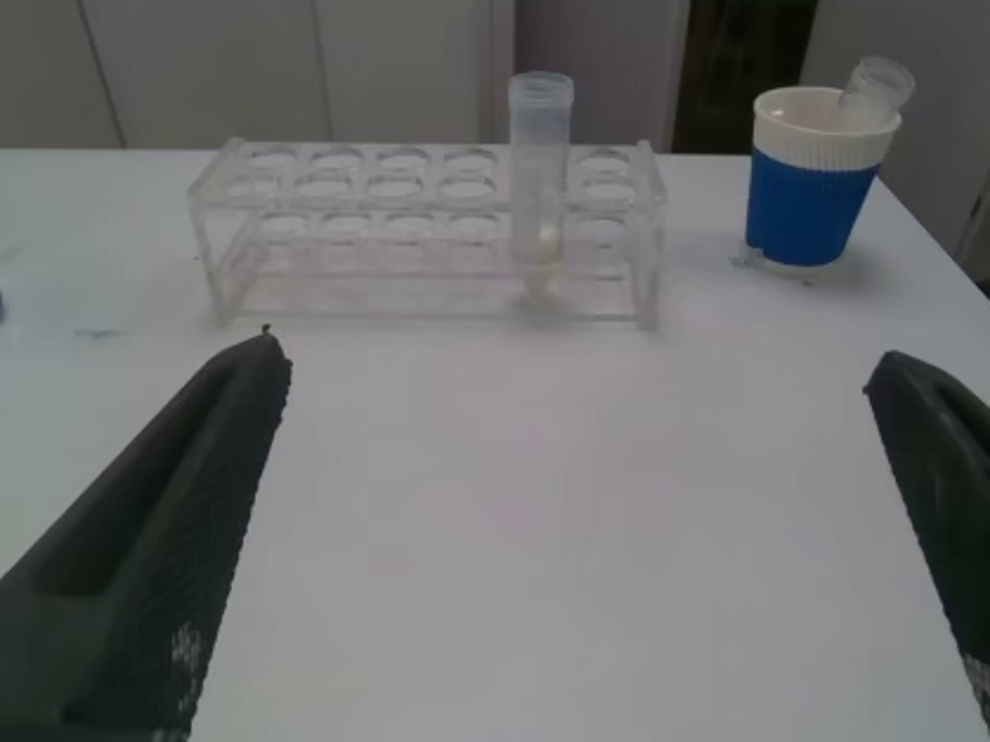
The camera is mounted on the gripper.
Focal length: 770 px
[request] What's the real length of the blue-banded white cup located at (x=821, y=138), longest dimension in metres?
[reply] 0.104 m
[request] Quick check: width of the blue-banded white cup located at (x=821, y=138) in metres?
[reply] 0.063 m
